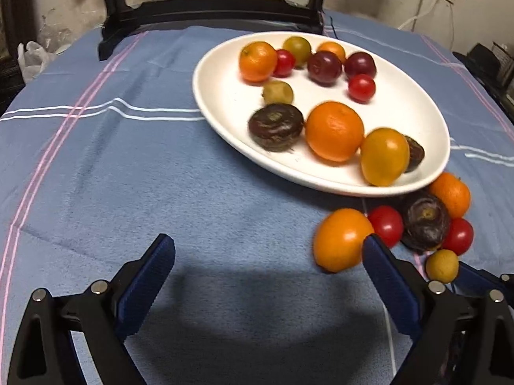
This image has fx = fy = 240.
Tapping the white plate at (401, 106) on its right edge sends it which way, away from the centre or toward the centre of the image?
Toward the centre
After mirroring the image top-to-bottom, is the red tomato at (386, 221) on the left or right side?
Right
